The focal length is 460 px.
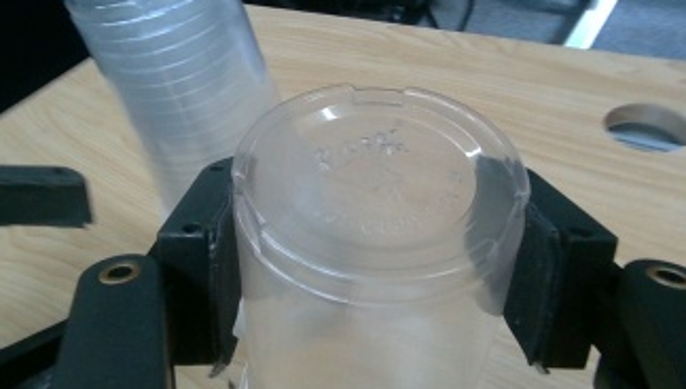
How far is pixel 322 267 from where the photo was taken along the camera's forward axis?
73 millimetres

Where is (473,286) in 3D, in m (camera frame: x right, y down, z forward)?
(0.021, 0.015, 0.077)

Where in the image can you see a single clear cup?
[377,235]

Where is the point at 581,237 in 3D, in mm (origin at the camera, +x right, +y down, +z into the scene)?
(37, 7, 75)

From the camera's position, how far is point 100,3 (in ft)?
0.404

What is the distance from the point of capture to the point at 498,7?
1.644 meters

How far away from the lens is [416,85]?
0.383m

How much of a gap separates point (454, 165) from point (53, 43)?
4.290 ft

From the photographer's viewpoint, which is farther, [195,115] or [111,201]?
[111,201]

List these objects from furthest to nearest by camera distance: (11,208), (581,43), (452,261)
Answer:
(581,43), (11,208), (452,261)

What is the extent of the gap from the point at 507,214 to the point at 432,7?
1.816 meters

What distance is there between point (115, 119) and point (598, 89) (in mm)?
410

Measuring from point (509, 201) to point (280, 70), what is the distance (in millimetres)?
381

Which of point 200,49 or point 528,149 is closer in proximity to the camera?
point 200,49

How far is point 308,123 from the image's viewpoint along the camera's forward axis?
9.6cm

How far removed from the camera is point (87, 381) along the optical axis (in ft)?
0.161

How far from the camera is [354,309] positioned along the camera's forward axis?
7.5 centimetres

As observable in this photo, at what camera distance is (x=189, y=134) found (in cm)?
14.8
